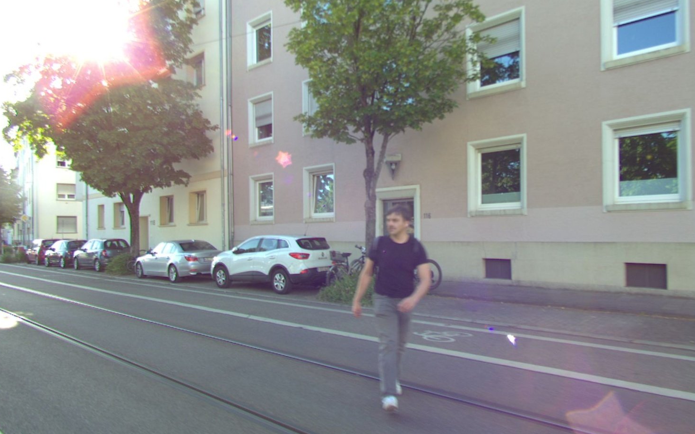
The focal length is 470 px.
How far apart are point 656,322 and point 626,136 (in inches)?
170

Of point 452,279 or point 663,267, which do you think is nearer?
point 663,267

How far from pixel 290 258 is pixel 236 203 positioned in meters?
8.60

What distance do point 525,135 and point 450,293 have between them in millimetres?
4293

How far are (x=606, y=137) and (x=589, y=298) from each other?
3.53 m

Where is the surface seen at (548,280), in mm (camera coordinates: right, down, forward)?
(4846, 1498, 11241)

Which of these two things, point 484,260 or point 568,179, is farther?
point 484,260

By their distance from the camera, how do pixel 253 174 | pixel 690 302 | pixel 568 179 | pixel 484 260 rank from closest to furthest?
1. pixel 690 302
2. pixel 568 179
3. pixel 484 260
4. pixel 253 174

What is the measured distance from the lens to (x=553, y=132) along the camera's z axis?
37.1 ft

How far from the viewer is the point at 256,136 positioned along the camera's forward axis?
65.4 feet

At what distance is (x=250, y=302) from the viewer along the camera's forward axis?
12.1 m

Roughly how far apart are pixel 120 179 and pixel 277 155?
586 centimetres

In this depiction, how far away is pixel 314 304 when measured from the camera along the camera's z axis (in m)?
11.3

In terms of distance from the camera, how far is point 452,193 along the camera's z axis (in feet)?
43.3

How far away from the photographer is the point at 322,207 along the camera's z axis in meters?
17.4

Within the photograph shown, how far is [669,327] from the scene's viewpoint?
7574mm

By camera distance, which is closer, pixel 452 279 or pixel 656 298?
pixel 656 298

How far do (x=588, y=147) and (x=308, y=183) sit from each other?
969 cm

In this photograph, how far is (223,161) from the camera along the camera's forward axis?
2077 cm

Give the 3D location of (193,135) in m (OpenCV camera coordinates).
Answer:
(-7.54, -3.84, 23.28)

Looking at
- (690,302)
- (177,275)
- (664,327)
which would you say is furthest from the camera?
(177,275)

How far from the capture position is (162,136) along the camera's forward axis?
61.0 ft

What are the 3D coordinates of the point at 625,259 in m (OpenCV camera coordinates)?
(6.06, 0.89, 10.14)
